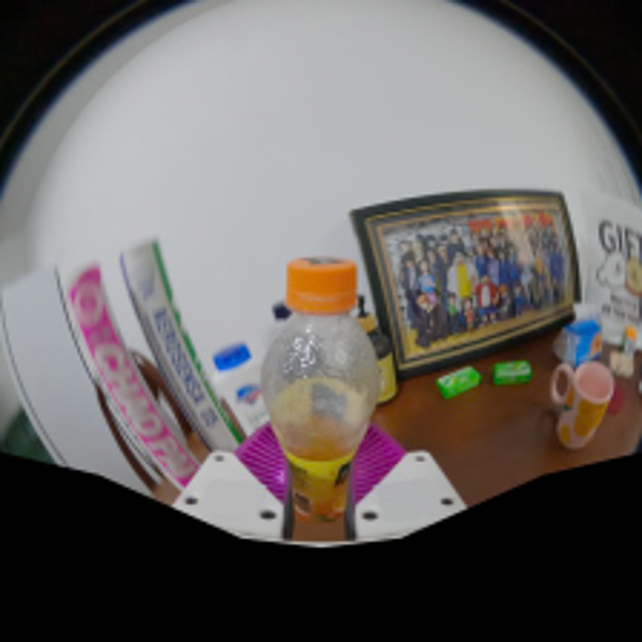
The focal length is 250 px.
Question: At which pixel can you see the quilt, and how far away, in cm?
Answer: I can't find the quilt in this picture.

Question: At which pixel can you see a wooden desk, and how far away, in cm?
Answer: column 488, row 431, 29.2 cm

Question: How far apart, point to point, are the spot at column 382, row 371 and the spot at column 193, row 414? Report lengths in cm.
Answer: 31.5 cm

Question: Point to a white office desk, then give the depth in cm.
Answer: I can't see the white office desk here.

Question: Estimate the distance that separates the spot at column 207, row 391 and the framed group photograph at column 468, row 279. Report lengths in cm.
Answer: 51.9 cm

Question: Let me know the depth of the blue cap at column 233, row 356. Report lengths in cm.
Answer: 32.8 cm

